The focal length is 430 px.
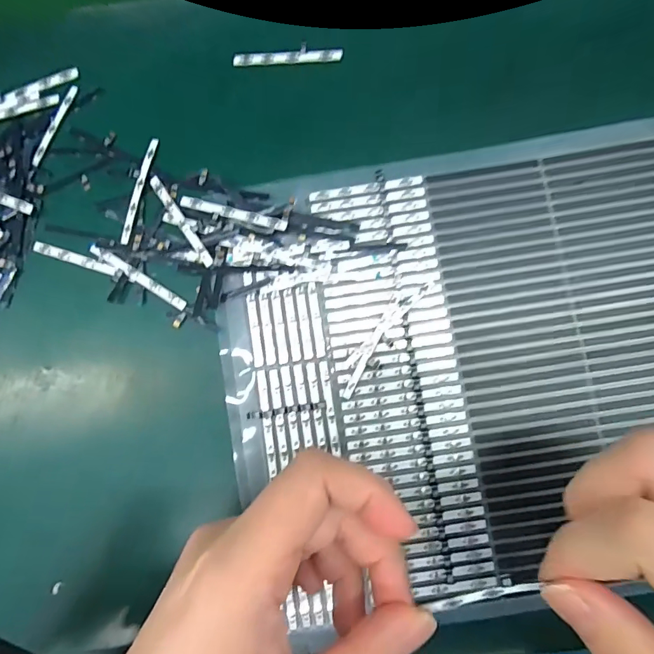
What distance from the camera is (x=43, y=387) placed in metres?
0.22

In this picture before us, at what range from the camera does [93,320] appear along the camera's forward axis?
0.731ft

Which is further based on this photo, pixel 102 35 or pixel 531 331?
pixel 102 35

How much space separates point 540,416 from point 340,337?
10.7 centimetres

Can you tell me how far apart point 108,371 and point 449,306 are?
0.589 feet

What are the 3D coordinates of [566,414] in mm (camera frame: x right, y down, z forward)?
(118, 43, 210)

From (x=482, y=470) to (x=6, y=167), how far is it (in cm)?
29.5

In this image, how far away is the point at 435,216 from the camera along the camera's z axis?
224 mm

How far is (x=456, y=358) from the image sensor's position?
0.21m

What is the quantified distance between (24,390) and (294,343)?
14.5 centimetres

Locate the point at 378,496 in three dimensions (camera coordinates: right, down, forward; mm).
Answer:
(17, 58, 144)

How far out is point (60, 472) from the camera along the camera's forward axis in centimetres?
21.9

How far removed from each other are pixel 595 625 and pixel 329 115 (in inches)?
9.78

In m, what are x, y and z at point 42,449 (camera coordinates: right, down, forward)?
(-0.149, 0.064, 0.222)

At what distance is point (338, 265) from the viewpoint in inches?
8.62

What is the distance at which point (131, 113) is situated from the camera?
234 millimetres

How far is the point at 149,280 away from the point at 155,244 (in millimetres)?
20

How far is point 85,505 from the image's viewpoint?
0.707 feet

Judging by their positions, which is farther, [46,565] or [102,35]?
[102,35]

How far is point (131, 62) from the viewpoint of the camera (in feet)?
0.78

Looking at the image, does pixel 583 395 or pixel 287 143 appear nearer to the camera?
pixel 583 395
